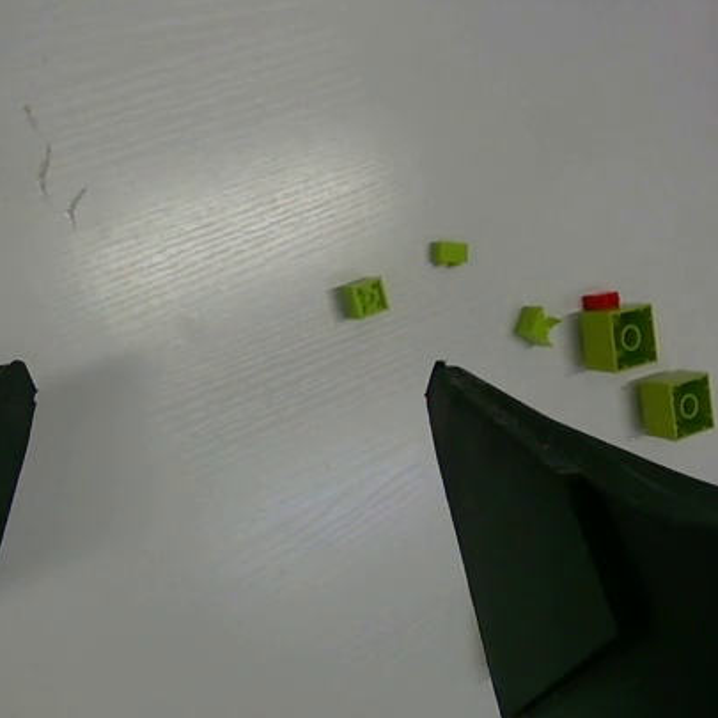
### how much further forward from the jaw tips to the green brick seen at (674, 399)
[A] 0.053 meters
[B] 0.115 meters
B

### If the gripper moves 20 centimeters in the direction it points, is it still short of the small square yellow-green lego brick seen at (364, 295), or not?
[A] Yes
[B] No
B

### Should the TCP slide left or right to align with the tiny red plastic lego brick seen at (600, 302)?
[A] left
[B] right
B

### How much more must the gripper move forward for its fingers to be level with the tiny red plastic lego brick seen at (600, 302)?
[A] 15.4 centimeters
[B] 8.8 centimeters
A

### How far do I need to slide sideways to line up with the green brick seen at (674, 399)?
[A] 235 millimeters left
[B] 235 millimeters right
B

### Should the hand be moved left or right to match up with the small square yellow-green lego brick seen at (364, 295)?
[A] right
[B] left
A

